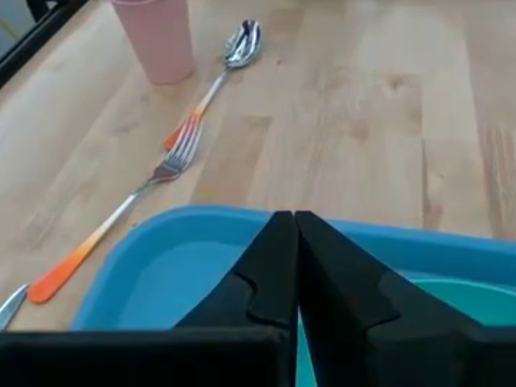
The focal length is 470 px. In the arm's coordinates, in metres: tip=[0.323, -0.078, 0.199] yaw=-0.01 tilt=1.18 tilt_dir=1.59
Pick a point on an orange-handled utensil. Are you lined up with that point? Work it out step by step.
Orange-handled utensil: at (179, 155)
Going straight down, the gripper lands: below the image
Error right in the image ~ -0.088 m
Error up in the image ~ 0.248 m
Image right, in the arm's axes = (cos(yaw), sin(yaw)) = (cos(-0.01), sin(-0.01)) = (1.000, -0.010)
Image up, in the arm's axes = (-sin(yaw), cos(yaw)) = (0.010, 1.000)
Move = error right * image right + error up * image up = -0.088 * (1.000, -0.010) + 0.248 * (0.010, 1.000) = (-0.086, 0.249) m
Goal = tip + move = (0.323, -0.078) + (-0.086, 0.249) = (0.237, 0.171) m
Length of the move = sqrt((-0.086)**2 + 0.249**2) = 0.263 m
Lined up (within 0.02 m)? 0.263 >= 0.02, so no
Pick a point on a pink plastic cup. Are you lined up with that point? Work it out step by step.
Pink plastic cup: at (154, 17)
Going straight down, the gripper lands: below the image
Error right in the image ~ -0.113 m
Error up in the image ~ 0.365 m
Image right, in the arm's axes = (cos(yaw), sin(yaw)) = (cos(-0.01), sin(-0.01)) = (1.000, -0.010)
Image up, in the arm's axes = (-sin(yaw), cos(yaw)) = (0.010, 1.000)
Move = error right * image right + error up * image up = -0.113 * (1.000, -0.010) + 0.365 * (0.010, 1.000) = (-0.109, 0.366) m
Goal = tip + move = (0.323, -0.078) + (-0.109, 0.366) = (0.214, 0.288) m
Length of the move = sqrt((-0.109)**2 + 0.366**2) = 0.382 m
Lined up (within 0.02 m)? 0.382 >= 0.02, so no
